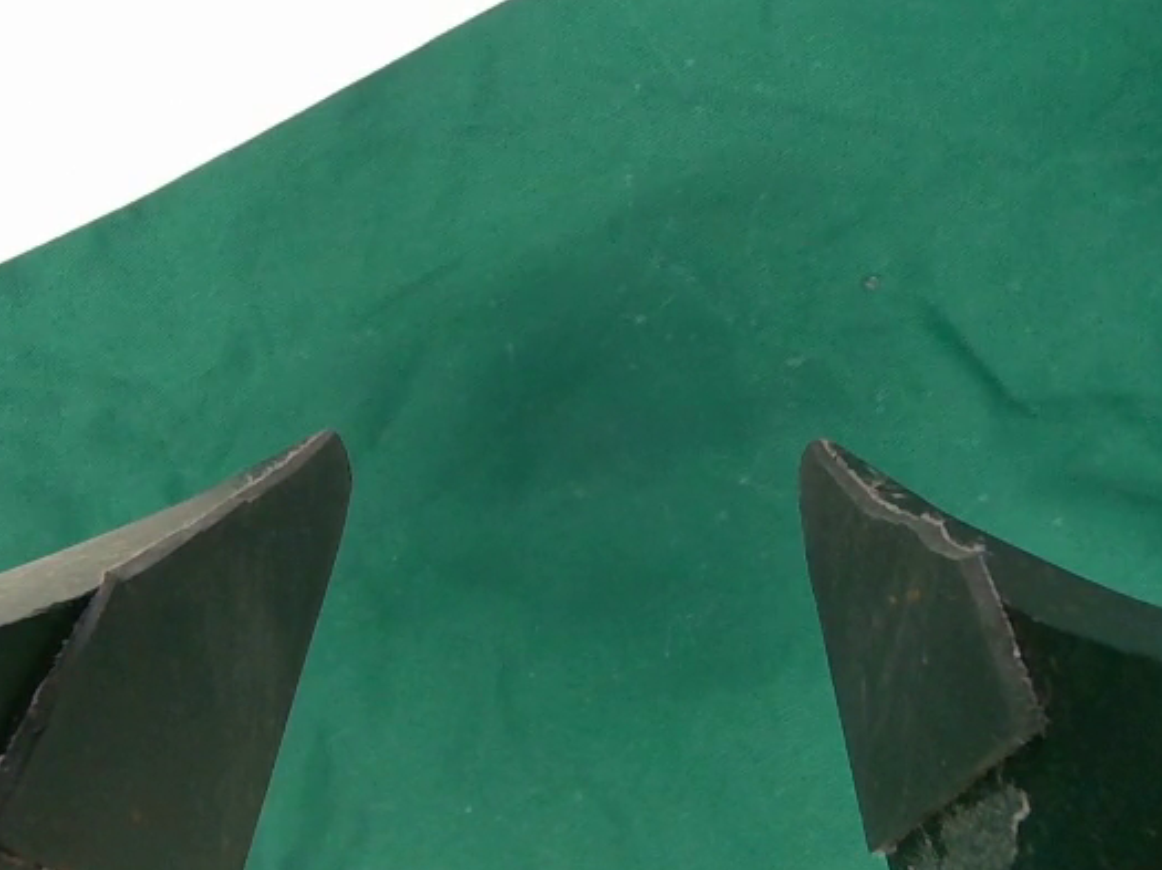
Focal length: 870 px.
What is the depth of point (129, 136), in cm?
22.4
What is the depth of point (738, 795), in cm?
24.2
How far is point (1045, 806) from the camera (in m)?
0.068
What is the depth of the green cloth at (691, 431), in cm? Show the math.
True size ≈ 20.5 cm
Edges: (477, 21), (833, 704)
Size in pixels = √((833 − 477)² + (704 − 21)²) = 770 px
Distance from the camera = focal length × true size ÷ size in pixels = 870 × 20.5 ÷ 770 = 23.2 cm
